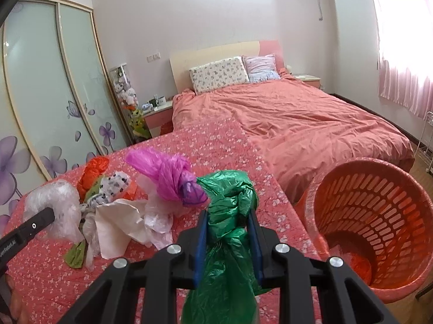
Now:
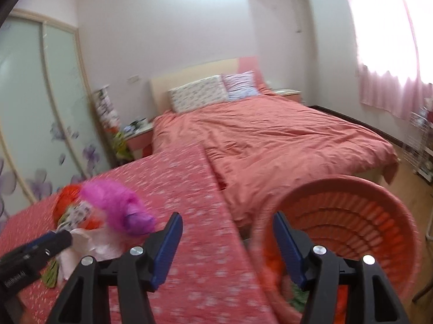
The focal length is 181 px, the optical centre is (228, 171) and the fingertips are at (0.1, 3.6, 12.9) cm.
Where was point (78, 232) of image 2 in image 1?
[122, 202]
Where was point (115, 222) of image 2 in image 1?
[169, 190]
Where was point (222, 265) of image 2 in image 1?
[282, 233]
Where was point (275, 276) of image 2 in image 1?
[326, 244]
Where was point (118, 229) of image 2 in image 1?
[170, 199]
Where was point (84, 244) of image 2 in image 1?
[127, 216]
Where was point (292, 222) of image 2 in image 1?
[329, 199]
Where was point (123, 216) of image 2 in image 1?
[179, 183]
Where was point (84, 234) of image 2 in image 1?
[128, 204]
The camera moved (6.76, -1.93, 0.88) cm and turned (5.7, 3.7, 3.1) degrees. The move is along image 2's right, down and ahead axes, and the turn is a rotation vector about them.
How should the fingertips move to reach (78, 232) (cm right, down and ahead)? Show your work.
Match in image 1: (122, 202)
Lens distortion: too large to triangulate
Depth ~ 17.8 cm
Right of the camera ~ -21.1 cm
Down from the camera ~ 8.5 cm
From the fingertips = (right, down, depth) - fingertips = (-21.1, 8.5, 17.8) - (0.1, 3.6, 12.9) = (-21.2, 4.9, 4.9) cm
Would closing now pinch that exact spot? no
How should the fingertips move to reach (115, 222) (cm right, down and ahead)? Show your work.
Match in image 1: (169, 190)
Lens distortion: too large to triangulate
Depth ~ 20.7 cm
Right of the camera ~ -15.6 cm
Down from the camera ~ 7.0 cm
From the fingertips = (right, down, depth) - fingertips = (-15.6, 7.0, 20.7) - (0.1, 3.6, 12.9) = (-15.7, 3.4, 7.8) cm
Would closing now pinch that exact spot? no
